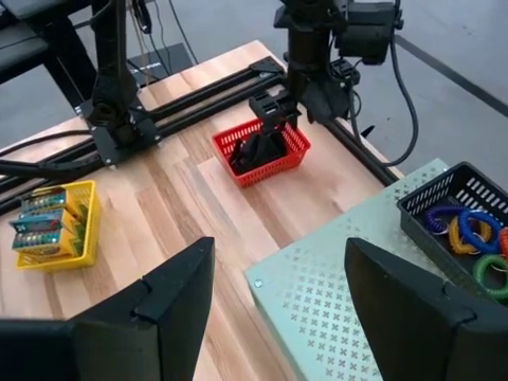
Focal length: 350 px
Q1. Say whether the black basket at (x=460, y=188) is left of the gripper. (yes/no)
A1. no

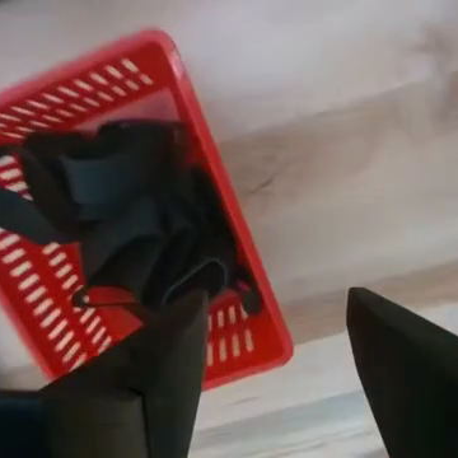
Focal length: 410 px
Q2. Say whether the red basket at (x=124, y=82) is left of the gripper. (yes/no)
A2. yes

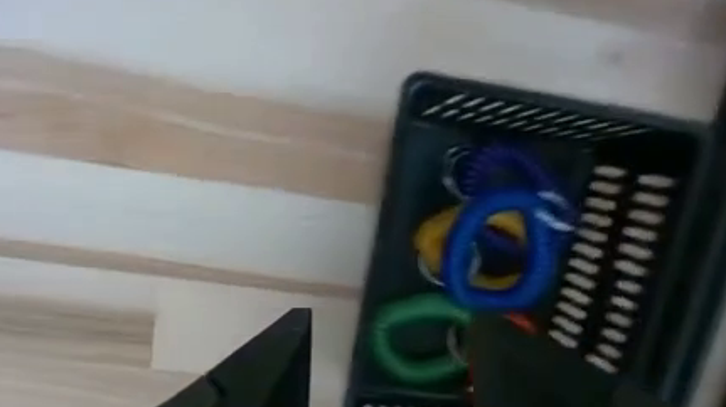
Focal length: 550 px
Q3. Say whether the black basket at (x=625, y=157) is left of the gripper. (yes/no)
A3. no

